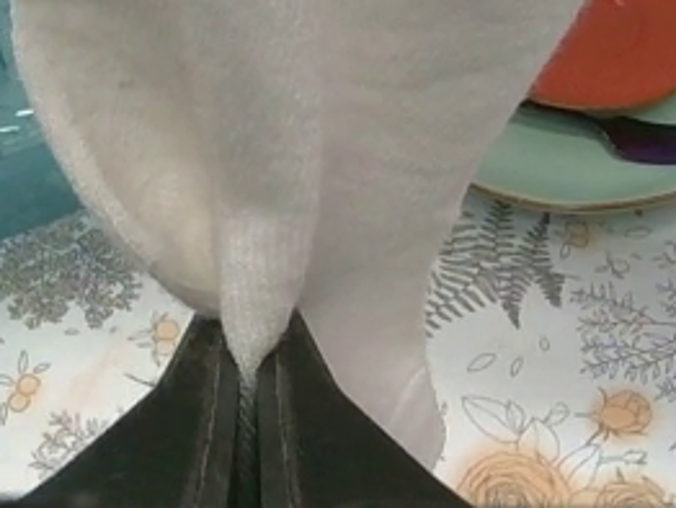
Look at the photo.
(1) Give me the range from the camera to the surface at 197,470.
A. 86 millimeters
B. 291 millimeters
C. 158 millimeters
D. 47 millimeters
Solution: A
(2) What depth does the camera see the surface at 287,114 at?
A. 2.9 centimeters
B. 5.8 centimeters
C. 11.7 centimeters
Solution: C
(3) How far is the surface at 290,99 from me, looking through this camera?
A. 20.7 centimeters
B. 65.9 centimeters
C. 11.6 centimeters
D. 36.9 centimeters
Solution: C
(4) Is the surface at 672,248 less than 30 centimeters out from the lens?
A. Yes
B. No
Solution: B
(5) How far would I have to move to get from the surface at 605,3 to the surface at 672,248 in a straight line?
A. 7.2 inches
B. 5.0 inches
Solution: B
